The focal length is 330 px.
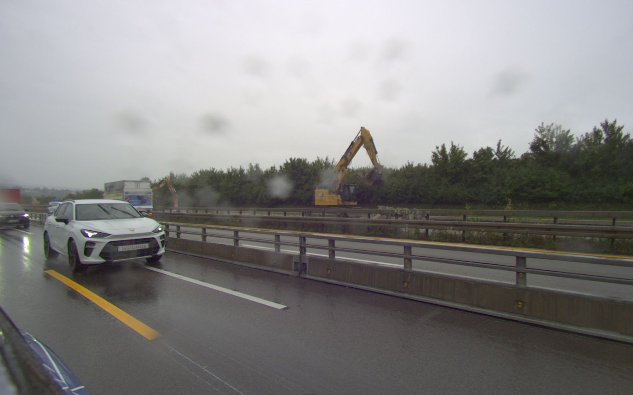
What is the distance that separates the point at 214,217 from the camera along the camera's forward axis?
2169 centimetres

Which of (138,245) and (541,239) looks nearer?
(138,245)

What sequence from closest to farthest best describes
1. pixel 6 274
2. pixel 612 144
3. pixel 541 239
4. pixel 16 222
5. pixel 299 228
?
1. pixel 6 274
2. pixel 541 239
3. pixel 299 228
4. pixel 16 222
5. pixel 612 144

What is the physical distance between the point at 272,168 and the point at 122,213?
47840 mm

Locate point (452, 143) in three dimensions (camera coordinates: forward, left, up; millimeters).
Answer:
(37459, -15998, 5911)

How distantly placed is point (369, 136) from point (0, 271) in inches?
1035

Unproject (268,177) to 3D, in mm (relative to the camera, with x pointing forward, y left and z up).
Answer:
(55171, 7165, 3126)

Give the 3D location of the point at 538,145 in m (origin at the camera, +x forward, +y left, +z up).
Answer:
(31.82, -21.99, 4.76)

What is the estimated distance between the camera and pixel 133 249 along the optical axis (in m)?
7.91

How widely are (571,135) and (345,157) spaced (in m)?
21.5

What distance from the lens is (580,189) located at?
2949cm

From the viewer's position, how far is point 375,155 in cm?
2938

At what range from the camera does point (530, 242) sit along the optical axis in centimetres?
1034

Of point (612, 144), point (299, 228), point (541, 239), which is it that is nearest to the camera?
point (541, 239)

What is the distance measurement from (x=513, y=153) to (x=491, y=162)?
2376 mm

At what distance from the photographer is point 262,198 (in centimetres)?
5461

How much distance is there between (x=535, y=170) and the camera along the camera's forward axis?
103 feet

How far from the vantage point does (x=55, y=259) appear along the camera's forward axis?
837cm

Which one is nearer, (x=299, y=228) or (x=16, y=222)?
(x=299, y=228)

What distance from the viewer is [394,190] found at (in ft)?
134

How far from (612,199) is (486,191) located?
9.76 metres

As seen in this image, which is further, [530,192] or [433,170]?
[433,170]

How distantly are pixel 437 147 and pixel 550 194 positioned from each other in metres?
12.3
